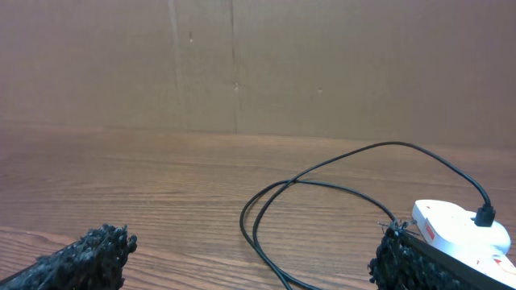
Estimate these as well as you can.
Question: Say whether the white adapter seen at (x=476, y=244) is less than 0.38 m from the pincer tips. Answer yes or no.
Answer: Yes.

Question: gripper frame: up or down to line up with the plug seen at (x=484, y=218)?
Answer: Down.

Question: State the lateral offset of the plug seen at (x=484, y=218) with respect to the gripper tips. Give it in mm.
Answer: 233 mm right.

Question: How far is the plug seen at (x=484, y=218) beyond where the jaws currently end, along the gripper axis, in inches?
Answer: 5.5 in.

